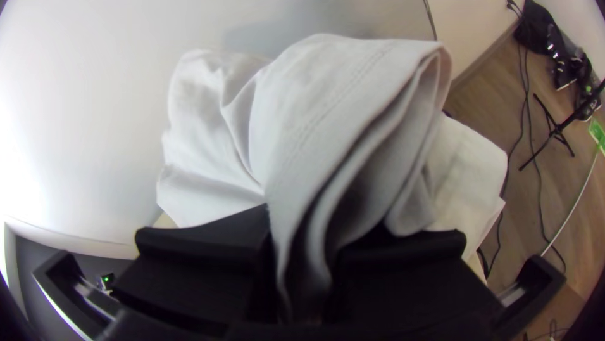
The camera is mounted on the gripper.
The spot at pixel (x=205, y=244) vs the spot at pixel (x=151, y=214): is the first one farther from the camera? Nope
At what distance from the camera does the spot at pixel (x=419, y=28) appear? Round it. The depth is 0.43m.
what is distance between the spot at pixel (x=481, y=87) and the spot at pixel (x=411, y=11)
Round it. Around 0.71m.
